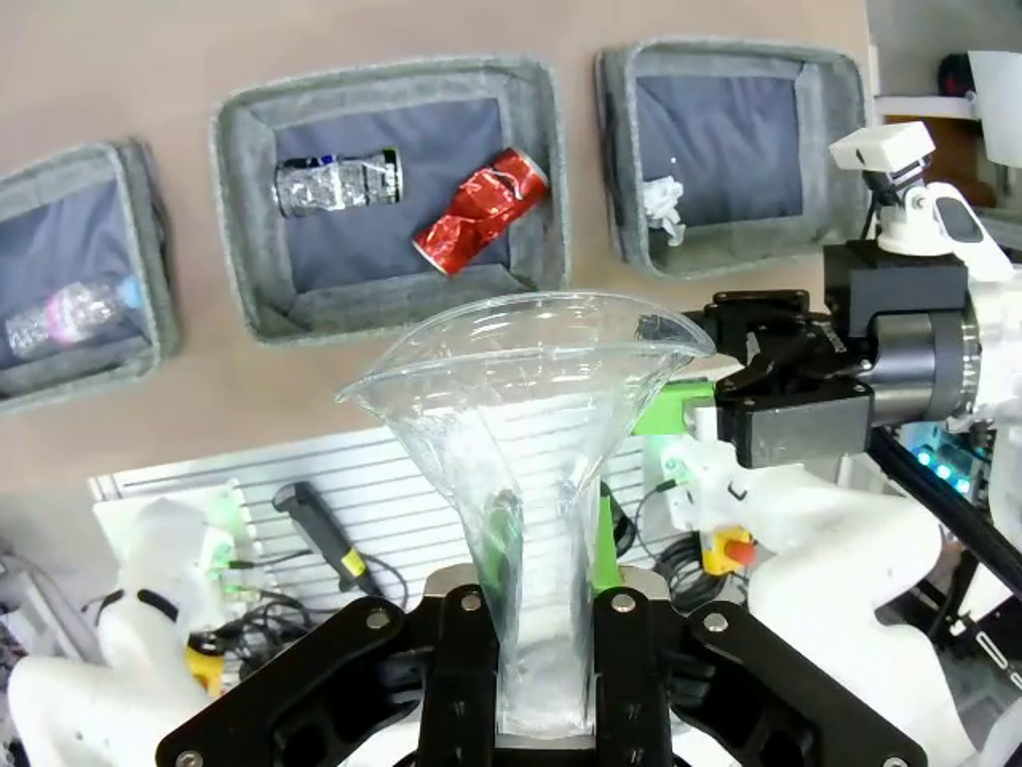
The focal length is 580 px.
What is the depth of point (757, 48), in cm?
45.7
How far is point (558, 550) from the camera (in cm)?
10.9
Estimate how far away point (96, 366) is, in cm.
48.4
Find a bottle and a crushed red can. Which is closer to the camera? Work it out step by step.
Bottle: at (80, 310), depth ≈ 42.7 cm
Crushed red can: at (499, 192), depth ≈ 48.4 cm
Depths: 42.7 < 48.4
Answer: bottle
